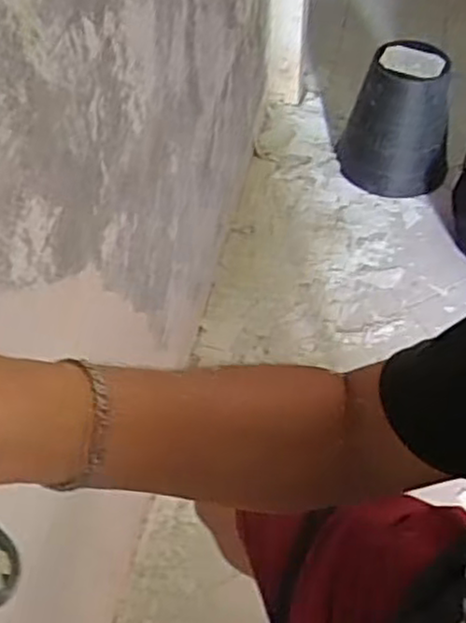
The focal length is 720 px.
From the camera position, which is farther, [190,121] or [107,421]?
[190,121]

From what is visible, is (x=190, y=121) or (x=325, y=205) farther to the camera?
(x=325, y=205)

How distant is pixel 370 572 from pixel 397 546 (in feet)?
0.10

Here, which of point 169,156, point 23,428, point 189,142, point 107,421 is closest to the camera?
point 23,428

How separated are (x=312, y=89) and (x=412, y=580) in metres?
1.45

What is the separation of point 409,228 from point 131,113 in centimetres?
91.0

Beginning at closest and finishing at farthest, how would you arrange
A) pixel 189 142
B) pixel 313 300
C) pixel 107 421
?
pixel 107 421 < pixel 189 142 < pixel 313 300

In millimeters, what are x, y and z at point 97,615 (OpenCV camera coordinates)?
(-194, 436, 1070)

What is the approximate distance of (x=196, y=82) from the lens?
1.05 metres

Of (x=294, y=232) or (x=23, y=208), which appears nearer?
(x=23, y=208)

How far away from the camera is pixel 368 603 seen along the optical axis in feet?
1.90

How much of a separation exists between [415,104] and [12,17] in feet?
3.65

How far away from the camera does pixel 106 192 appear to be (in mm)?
750

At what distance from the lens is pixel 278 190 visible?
160.0 cm

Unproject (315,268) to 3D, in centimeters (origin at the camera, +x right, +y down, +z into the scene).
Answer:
(16.9, -9.1, 147.7)

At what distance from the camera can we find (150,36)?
810mm

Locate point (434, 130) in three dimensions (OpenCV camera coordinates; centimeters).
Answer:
(42.6, -38.2, 149.2)

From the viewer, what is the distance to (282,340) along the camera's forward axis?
4.509 feet

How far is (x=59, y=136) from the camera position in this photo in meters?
0.61

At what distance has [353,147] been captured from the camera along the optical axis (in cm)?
152.4

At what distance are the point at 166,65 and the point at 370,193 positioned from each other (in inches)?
31.94

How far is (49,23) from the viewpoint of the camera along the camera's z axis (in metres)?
0.55

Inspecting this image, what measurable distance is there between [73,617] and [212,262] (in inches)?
27.66
